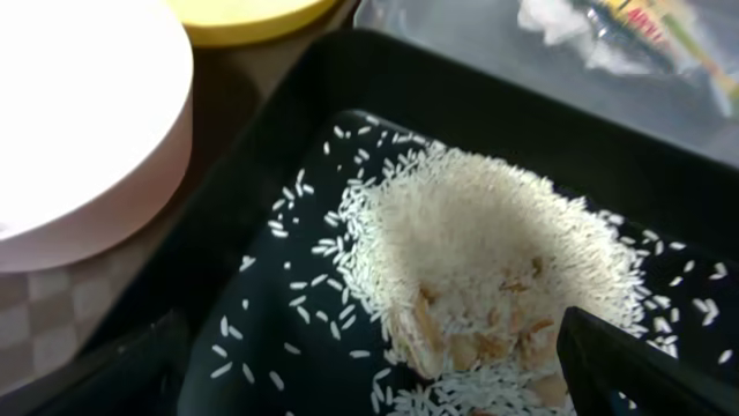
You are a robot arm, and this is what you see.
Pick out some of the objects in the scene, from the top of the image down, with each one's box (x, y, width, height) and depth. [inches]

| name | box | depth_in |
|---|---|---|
| clear plastic container | [354, 0, 385, 166] | 8.6 |
| colorful plastic wrapper | [517, 0, 222, 119] | 8.1 |
| crumpled white tissue | [517, 0, 134, 75] | 8.2 |
| pink bowl | [0, 0, 193, 273] | 6.5 |
| black tray | [87, 31, 652, 319] | 6.4 |
| white rice pile | [337, 142, 306, 274] | 6.2 |

